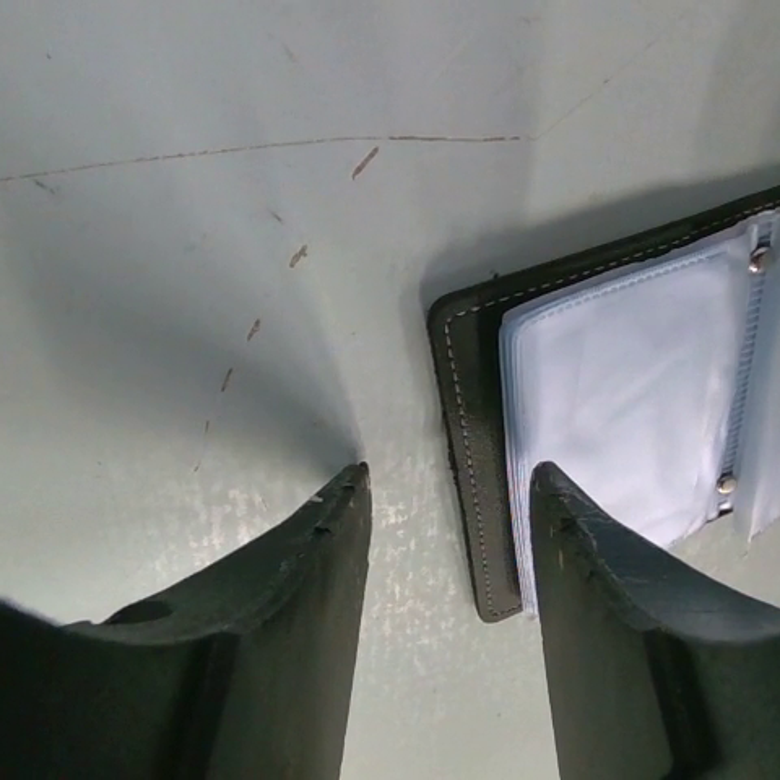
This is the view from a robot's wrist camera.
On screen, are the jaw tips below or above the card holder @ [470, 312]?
Below.

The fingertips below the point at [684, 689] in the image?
Nope.

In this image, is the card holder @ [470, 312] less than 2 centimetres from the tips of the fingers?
Nope.

